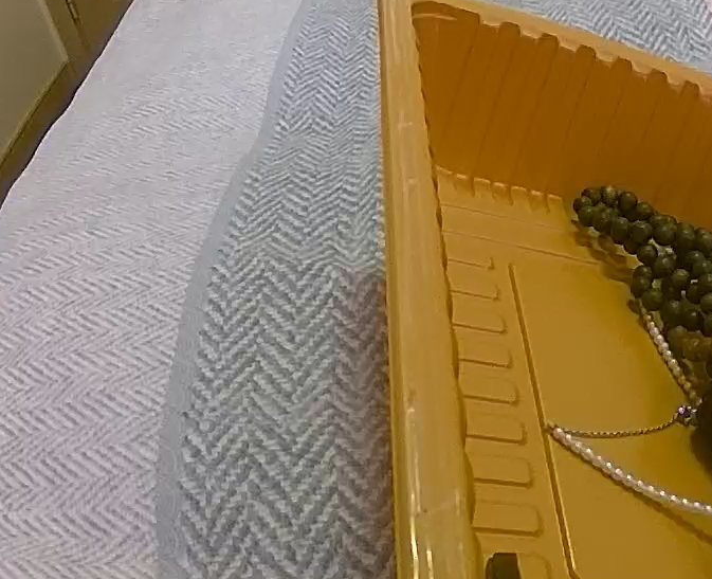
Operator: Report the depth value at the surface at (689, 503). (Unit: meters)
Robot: 0.20
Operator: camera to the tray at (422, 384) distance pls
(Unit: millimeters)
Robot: 137
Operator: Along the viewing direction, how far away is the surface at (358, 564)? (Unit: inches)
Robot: 8
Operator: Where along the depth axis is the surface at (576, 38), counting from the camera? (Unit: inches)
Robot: 11
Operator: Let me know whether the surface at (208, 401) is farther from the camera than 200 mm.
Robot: yep
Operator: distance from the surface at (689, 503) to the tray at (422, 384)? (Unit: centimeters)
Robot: 11
